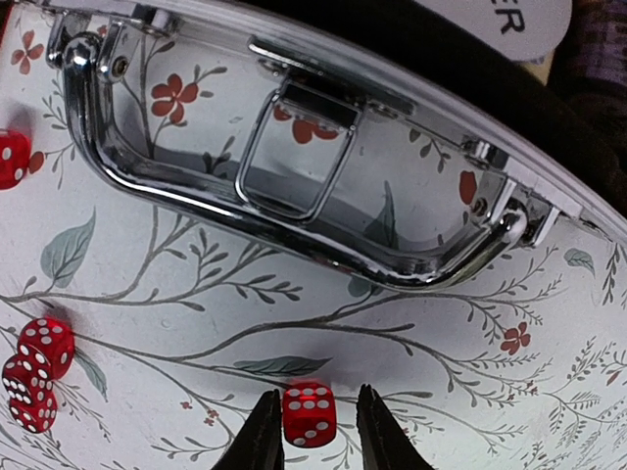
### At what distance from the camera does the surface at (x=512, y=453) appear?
~12.5 centimetres.

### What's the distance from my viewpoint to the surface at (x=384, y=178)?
~8.5 centimetres.

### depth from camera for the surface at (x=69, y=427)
~10.1 centimetres.

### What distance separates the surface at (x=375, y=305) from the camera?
~9.4 centimetres.

